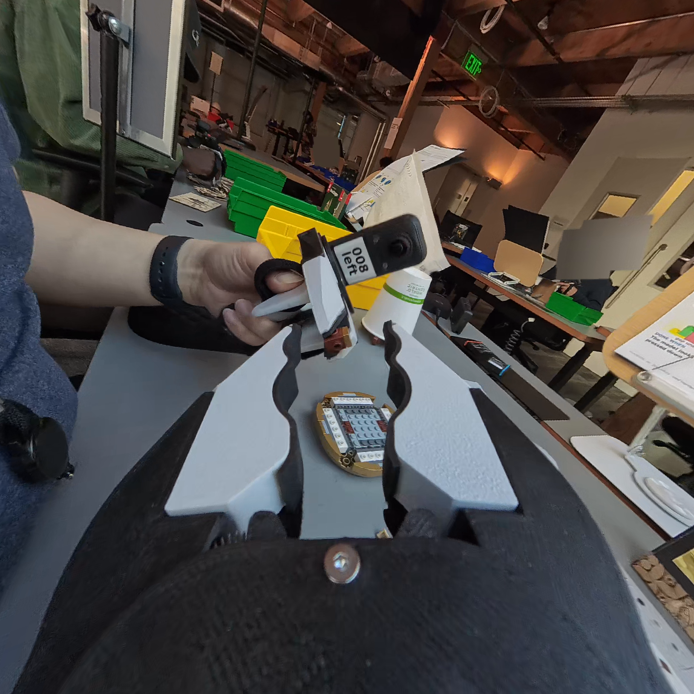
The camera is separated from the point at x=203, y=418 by 3.3 inches.
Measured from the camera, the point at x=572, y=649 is 1.6 inches away.
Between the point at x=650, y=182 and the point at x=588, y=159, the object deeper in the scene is the point at x=588, y=159.
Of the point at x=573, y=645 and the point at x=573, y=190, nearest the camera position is the point at x=573, y=645.
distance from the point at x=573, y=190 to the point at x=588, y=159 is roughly 16.7 inches
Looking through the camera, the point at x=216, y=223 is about 29.9 inches away.
